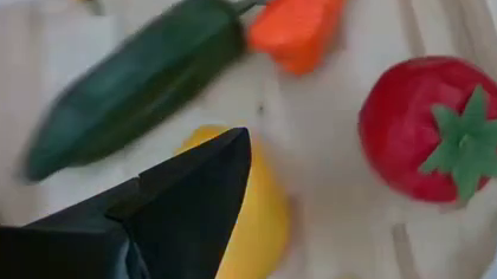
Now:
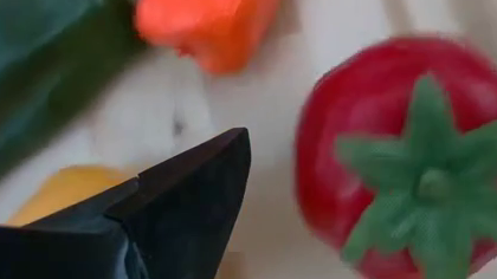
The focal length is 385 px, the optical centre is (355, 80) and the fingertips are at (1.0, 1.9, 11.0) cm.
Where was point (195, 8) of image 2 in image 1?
[290, 32]
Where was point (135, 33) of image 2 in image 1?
[241, 46]
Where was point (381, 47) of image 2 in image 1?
[417, 63]
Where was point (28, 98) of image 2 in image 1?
[173, 83]
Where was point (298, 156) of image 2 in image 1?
[365, 128]
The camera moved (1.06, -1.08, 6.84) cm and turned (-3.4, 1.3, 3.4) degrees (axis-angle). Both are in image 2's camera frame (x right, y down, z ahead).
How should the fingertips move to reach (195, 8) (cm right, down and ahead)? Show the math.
In image 1: (290, 32)
Lens distortion: small
Corrected for the turn = (290, 32) rotated by (3.4, -1.3, -3.4) degrees = (277, 13)
Parallax in x = 277 − 195 = 82 px
Pixels from centre = 277 − 355 = -78 px
Depth = (focal length × move right − pixels from centre × move ahead) / parallax = (385 × 1.06 − (-78) × 6.84) / 82 = (408.1 − (-533.52)) / 82 = 941.62 / 82 = 11.5 cm
Right of the camera = (x − centre x) × depth / focal length = (195 − 355) × 11.5 / 385 = -4.8 cm
Down from the camera = (y − centre y) × depth / focal length = (8 − 80) × 11.5 / 385 = -2.2 cm
Offset = (right, down, depth) − fingertips = (-4.8, -2.2, 11.5) − (1.0, 1.9, 11.0) = (-5.8, -4.1, 0.5) cm
Between the fingers? no
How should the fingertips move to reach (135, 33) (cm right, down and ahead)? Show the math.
In image 1: (241, 46)
Lens distortion: small
Corrected for the turn = (241, 46) rotated by (3.4, -1.3, -3.4) degrees = (228, 30)
Parallax in x = 228 − 135 = 93 px
Pixels from centre = 228 − 355 = -127 px
Depth = (focal length × move right − pixels from centre × move ahead) / parallax = (385 × 1.06 − (-127) × 6.84) / 93 = (408.1 − (-868.68)) / 93 = 1276.78 / 93 = 13.7 cm
Right of the camera = (x − centre x) × depth / focal length = (135 − 355) × 13.7 / 385 = -7.8 cm
Down from the camera = (y − centre y) × depth / focal length = (33 − 80) × 13.7 / 385 = -1.7 cm
Offset = (right, down, depth) − fingertips = (-7.8, -1.7, 13.7) − (1.0, 1.9, 11.0) = (-8.8, -3.6, 2.7) cm
Between the fingers? no
